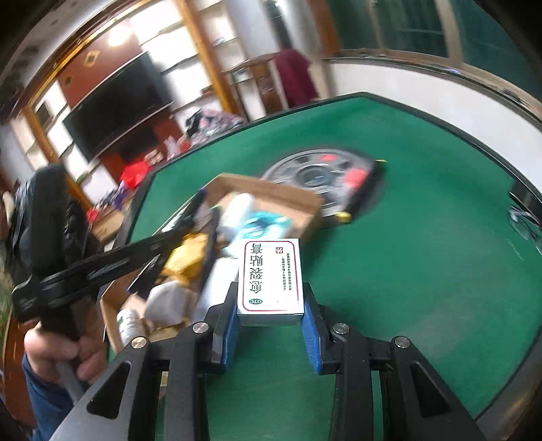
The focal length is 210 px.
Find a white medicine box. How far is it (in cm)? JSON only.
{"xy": [271, 275], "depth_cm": 10.6}
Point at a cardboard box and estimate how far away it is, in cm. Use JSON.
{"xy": [271, 189], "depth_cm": 28.5}
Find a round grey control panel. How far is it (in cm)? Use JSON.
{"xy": [315, 176], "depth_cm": 32.9}
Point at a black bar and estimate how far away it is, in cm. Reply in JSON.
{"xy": [366, 189], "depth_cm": 27.0}
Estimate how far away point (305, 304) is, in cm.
9.7
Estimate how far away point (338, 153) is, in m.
0.359
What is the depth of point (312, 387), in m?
0.140
